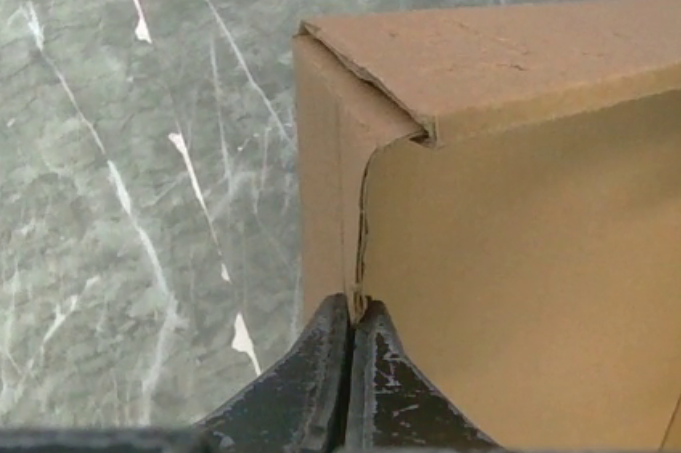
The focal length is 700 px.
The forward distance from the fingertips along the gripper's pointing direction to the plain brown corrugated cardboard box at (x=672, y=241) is 2.9 inches.
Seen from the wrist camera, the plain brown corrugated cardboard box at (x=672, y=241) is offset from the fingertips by 4.2 inches to the right.
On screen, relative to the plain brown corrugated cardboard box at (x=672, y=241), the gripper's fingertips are lower.
